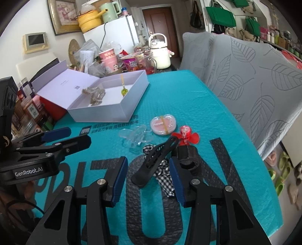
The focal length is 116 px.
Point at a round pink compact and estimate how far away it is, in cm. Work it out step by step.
Position in the image: (163, 124)
Endpoints: (150, 128), (176, 122)
Size in pixels = √((176 − 150)² + (128 − 122)²) = 27 px
Physical size ≈ 5.5 cm
Depth = focal length × physical size / size in pixels = 116 × 5.5 / 27 = 23.6 cm
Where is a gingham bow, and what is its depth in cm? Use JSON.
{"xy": [166, 182], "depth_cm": 15.1}
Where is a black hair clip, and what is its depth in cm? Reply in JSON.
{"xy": [156, 160], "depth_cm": 16.2}
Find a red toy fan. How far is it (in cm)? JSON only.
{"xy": [185, 136], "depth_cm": 19.4}
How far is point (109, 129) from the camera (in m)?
0.286
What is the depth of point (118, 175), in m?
0.085
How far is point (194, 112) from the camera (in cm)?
26.1
